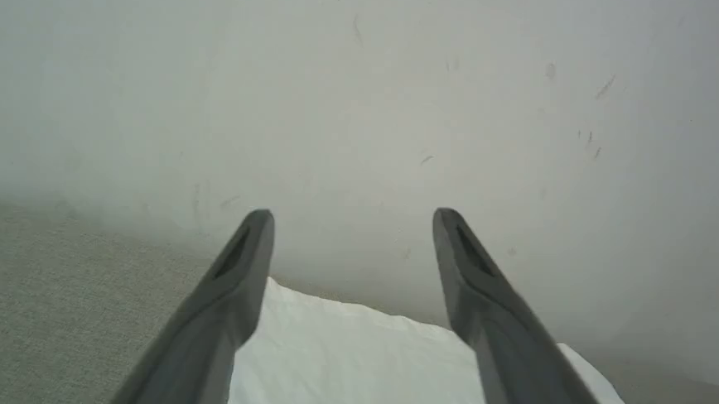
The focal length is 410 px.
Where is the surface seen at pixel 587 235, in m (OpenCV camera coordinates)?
(0.281, 0.042, 0.501)

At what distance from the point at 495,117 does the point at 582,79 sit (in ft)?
0.314

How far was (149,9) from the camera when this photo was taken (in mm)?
380

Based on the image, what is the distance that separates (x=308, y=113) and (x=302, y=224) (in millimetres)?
139

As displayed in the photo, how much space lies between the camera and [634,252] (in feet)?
1.683

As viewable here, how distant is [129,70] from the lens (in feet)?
1.343

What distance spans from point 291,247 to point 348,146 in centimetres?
15.1

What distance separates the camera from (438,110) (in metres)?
0.424

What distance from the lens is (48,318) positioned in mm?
272

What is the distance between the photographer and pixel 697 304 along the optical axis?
55.9 centimetres

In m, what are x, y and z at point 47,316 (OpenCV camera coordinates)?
(-0.203, 0.075, 0.273)

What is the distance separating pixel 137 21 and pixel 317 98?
190 mm

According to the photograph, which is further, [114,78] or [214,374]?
[114,78]

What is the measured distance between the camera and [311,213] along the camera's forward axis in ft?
1.603

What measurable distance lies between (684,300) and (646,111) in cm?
30.2

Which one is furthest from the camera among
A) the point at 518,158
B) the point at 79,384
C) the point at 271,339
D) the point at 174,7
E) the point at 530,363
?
the point at 518,158

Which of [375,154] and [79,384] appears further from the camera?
[375,154]

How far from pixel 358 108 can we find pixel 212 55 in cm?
15.6

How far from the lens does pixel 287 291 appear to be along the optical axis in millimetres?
376

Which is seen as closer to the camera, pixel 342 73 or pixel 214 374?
pixel 214 374

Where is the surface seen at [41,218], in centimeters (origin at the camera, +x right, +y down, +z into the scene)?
(-28.1, 1.5, 36.3)

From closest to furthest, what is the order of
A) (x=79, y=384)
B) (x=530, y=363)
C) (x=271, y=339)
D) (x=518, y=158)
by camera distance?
(x=530, y=363) → (x=79, y=384) → (x=271, y=339) → (x=518, y=158)

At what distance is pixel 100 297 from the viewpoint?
11.85 inches
